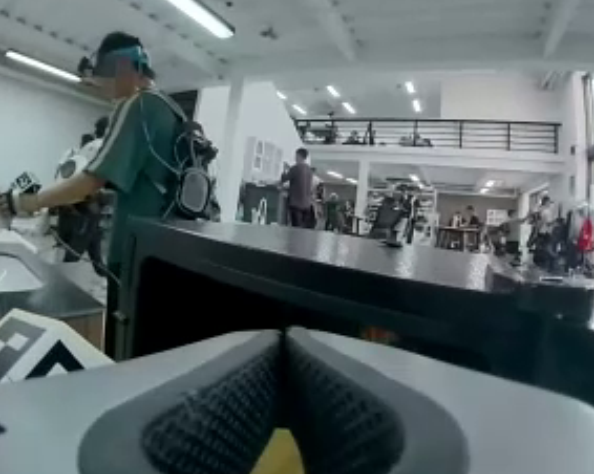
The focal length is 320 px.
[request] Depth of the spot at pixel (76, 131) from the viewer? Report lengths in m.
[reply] 4.31
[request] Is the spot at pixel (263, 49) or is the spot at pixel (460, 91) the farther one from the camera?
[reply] spot at pixel (460, 91)
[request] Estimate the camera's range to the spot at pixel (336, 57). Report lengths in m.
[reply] 3.20
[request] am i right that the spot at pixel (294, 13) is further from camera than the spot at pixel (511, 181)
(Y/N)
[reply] N.
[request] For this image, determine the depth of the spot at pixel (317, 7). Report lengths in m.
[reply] 2.30
